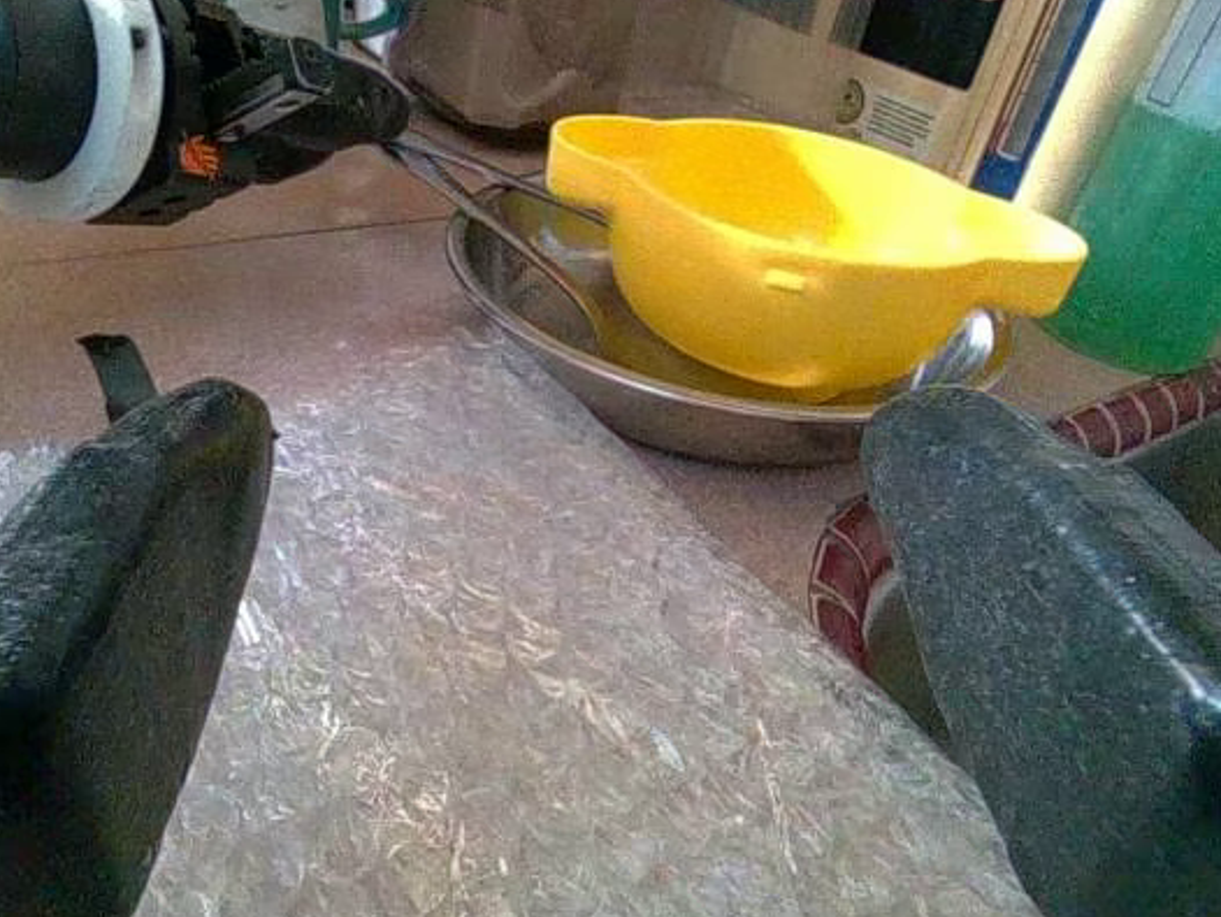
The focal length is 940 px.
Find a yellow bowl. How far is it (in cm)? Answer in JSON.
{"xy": [797, 258], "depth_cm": 22.3}
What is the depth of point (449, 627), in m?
0.165
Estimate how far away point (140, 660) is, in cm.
6.7
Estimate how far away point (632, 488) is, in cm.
20.4
